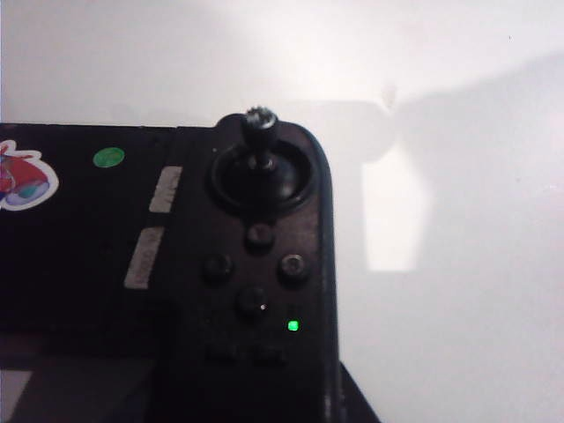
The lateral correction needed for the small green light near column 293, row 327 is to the right.
